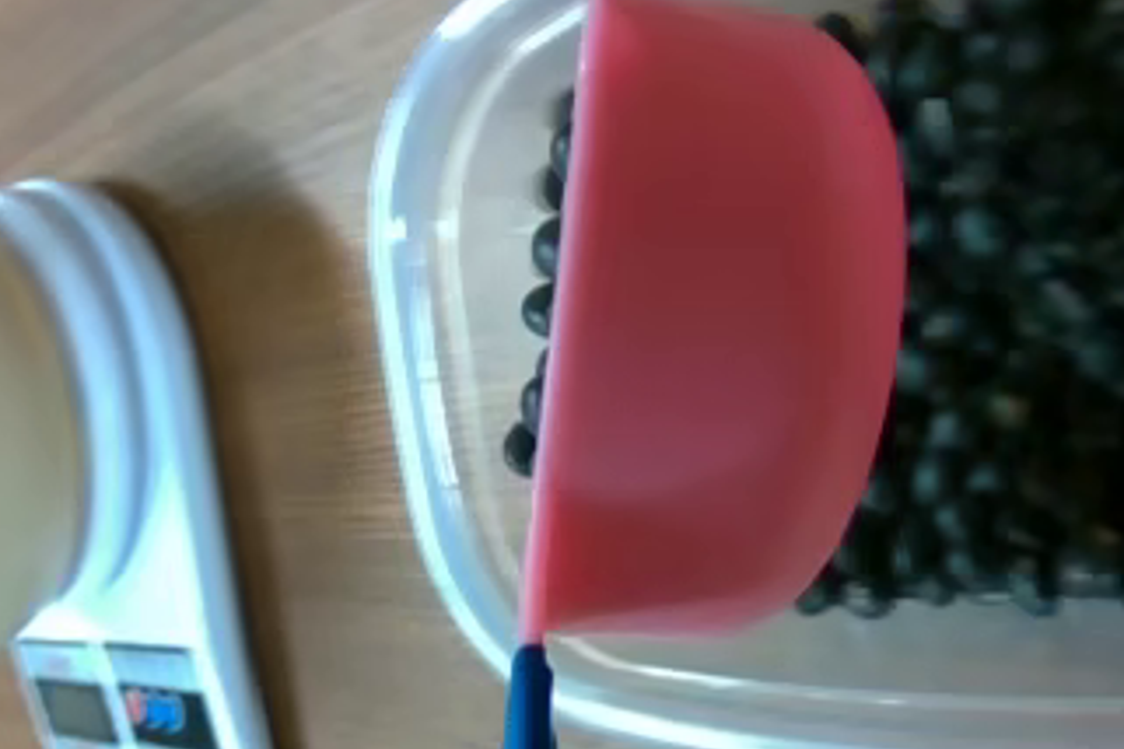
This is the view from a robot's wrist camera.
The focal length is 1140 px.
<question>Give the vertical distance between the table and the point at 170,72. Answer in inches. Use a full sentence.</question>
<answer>The point at 170,72 is 0.0 inches above the table.</answer>
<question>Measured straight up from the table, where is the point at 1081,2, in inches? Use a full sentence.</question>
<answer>The point at 1081,2 is 1.5 inches above the table.</answer>
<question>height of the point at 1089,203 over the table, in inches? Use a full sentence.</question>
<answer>The point at 1089,203 is 1.1 inches above the table.</answer>
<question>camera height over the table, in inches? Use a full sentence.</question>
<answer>The camera is 7.9 inches above the table.</answer>
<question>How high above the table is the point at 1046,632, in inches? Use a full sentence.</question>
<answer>The point at 1046,632 is 1.2 inches above the table.</answer>
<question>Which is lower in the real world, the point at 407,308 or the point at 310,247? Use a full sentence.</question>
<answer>Of the point at 407,308 and the point at 310,247, the point at 310,247 is lower.</answer>
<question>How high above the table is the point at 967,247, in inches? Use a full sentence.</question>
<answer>Measured up from the table, the point at 967,247 is at 1.1 inches.</answer>
